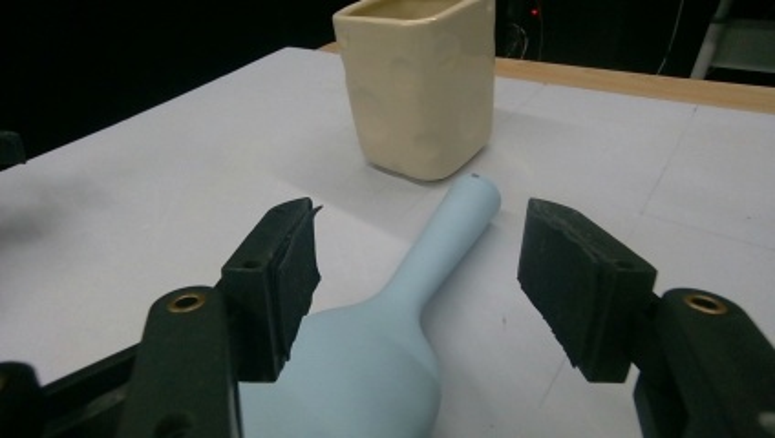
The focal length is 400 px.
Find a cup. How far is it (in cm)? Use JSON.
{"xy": [421, 83], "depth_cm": 22.7}
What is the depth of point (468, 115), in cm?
25.7
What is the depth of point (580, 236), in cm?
8.2
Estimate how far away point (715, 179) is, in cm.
24.0
